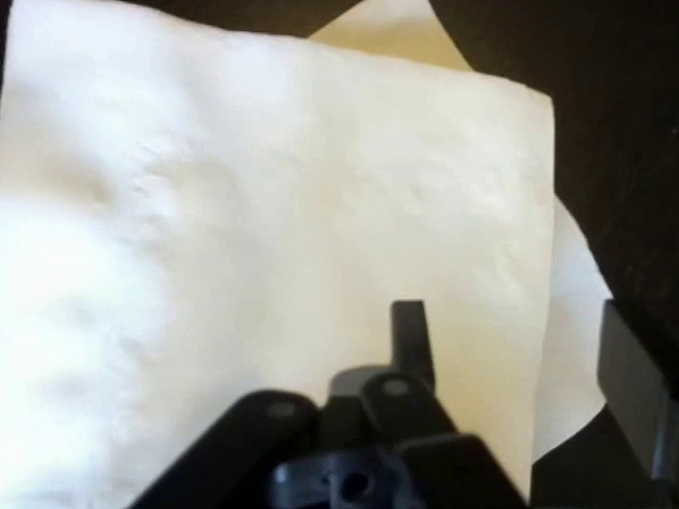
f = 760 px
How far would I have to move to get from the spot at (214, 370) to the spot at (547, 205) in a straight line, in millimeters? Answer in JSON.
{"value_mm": 113}
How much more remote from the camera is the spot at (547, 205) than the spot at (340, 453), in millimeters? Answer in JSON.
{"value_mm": 120}
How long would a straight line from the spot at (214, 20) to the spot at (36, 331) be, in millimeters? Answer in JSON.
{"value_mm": 104}
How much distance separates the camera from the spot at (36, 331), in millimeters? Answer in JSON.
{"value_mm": 204}
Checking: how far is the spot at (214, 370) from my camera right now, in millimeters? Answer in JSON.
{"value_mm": 206}
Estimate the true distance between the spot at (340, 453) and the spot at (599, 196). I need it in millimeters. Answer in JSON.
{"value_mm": 186}
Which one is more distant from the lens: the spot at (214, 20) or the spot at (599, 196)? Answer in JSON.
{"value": "spot at (599, 196)"}
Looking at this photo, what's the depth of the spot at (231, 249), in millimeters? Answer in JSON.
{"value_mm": 207}
